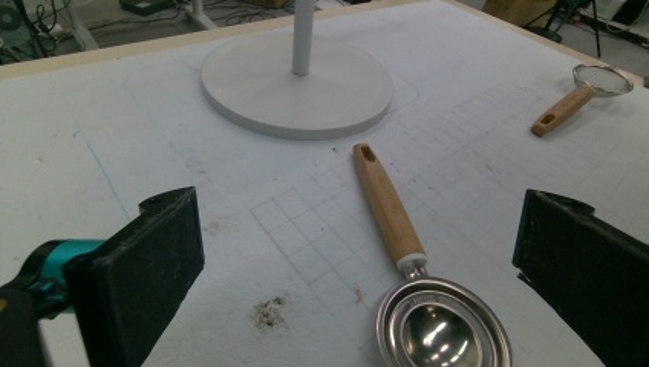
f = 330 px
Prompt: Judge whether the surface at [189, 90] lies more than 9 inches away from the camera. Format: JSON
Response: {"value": true}

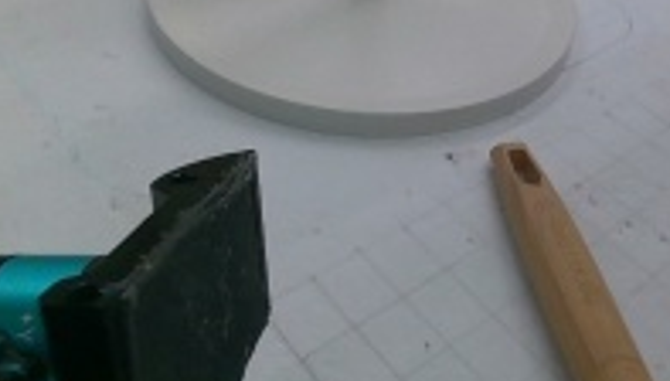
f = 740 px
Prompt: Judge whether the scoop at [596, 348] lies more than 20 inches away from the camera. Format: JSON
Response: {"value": false}

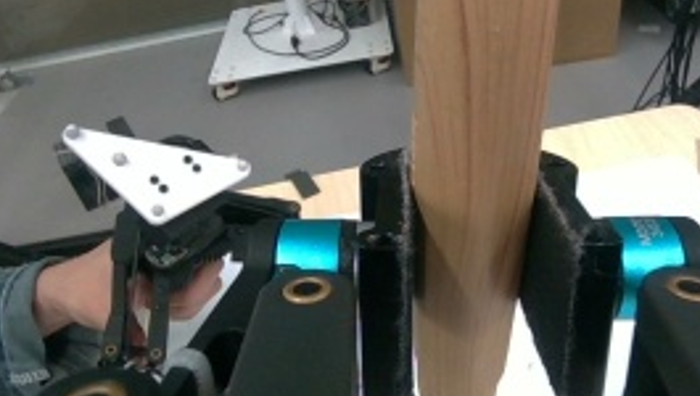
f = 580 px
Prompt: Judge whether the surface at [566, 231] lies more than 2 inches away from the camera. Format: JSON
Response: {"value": true}

